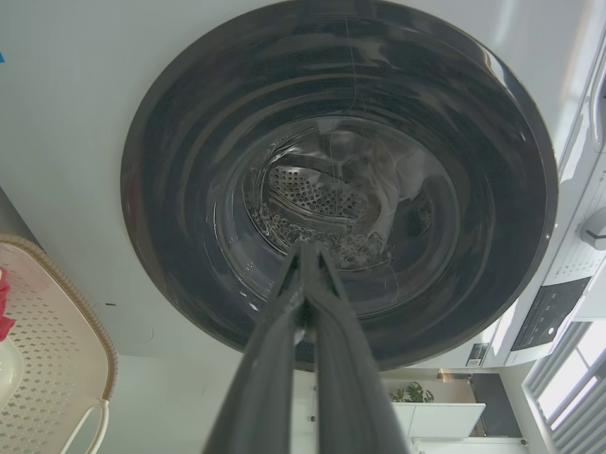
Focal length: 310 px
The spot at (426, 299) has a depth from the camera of 40.3 cm.
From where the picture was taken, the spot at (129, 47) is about 29.8 cm away.
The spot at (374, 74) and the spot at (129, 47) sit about 23.5 cm from each other.
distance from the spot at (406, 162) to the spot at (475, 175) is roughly 7.1 cm
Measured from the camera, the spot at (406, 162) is 34.1 cm away.
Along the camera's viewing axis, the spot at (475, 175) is 30.6 cm out.
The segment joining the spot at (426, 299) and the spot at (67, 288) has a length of 45.5 cm.
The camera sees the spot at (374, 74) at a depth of 27.4 cm.
